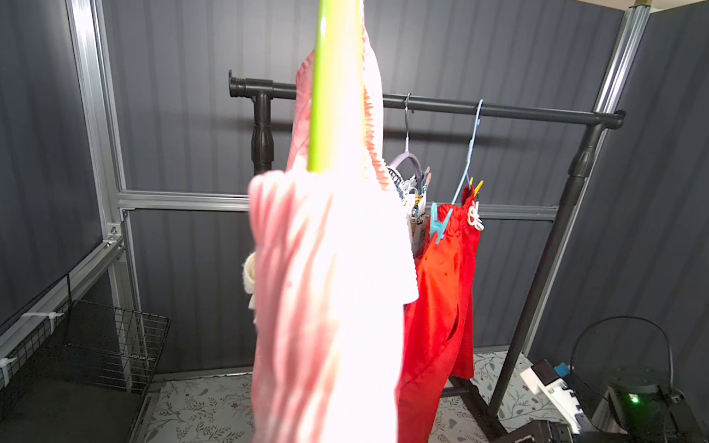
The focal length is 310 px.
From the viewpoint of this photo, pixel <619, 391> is 41cm away.
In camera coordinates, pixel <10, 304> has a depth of 36cm.
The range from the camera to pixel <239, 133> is 66cm.
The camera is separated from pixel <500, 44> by 76cm.
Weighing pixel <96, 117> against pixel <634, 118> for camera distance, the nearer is pixel <96, 117>.
